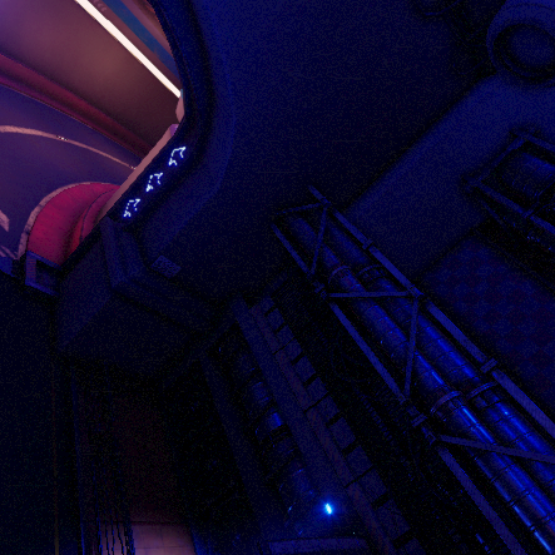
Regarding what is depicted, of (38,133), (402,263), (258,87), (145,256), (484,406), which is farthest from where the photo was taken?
(38,133)

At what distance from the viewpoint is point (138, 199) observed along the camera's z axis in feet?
56.4

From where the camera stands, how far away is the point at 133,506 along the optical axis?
11.8m

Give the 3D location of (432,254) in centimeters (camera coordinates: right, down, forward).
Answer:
(611, -80, 1563)

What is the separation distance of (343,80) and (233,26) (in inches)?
150

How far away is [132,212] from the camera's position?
1705 centimetres

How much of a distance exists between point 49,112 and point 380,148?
31.9 m

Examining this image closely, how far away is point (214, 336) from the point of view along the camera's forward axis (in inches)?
640

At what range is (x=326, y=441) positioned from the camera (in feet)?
36.6

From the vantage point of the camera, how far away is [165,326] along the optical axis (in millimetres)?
15770

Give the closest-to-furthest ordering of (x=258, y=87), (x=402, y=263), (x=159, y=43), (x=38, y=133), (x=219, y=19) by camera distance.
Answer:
(x=219, y=19), (x=258, y=87), (x=402, y=263), (x=38, y=133), (x=159, y=43)

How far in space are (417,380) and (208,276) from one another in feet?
30.3

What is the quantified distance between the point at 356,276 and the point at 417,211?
4812mm

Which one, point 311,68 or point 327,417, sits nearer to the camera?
point 327,417

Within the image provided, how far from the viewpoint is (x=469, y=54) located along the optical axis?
1458 cm

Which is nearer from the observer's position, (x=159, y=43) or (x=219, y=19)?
(x=219, y=19)

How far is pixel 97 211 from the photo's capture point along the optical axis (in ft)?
78.5

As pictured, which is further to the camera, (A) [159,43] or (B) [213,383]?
(A) [159,43]

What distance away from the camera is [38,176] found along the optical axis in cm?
2511

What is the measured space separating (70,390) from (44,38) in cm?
3334

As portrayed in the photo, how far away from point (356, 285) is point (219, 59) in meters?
7.49

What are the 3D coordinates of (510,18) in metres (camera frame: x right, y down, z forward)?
(6.06, -6.61, 10.97)

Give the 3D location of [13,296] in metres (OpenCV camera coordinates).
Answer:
(-9.90, 0.81, 15.52)
